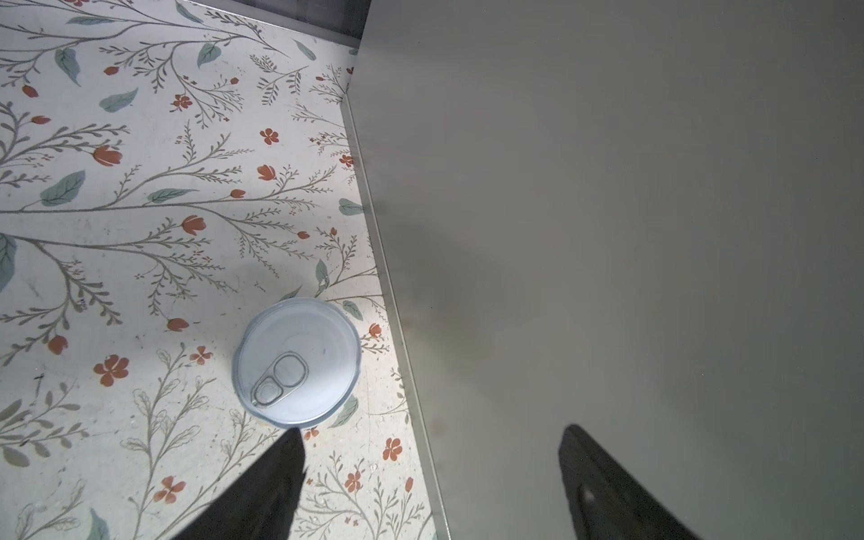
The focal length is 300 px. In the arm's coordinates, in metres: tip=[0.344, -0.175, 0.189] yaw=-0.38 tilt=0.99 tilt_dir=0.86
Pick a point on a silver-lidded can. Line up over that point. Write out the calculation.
Silver-lidded can: at (297, 362)
Where the gripper would land: (330, 435)
Gap right in the image ≈ -0.035 m
Gap up in the image ≈ 0.040 m
Image right, in the arm's axes = (cos(yaw), sin(yaw)) = (cos(-0.38), sin(-0.38)) = (0.929, -0.371)
Image up, in the arm's axes = (-sin(yaw), cos(yaw)) = (0.371, 0.929)
Move = gap right × image right + gap up × image up = -0.035 × (0.929, -0.371) + 0.040 × (0.371, 0.929) = (-0.018, 0.050) m
Goal = tip + move = (0.344, -0.175) + (-0.018, 0.050) = (0.326, -0.125) m
Distance to move = √((-0.018)² + 0.050²) = 0.053 m
Lined up before the move (within 0.02 m)? 0.053 ≥ 0.02, so no
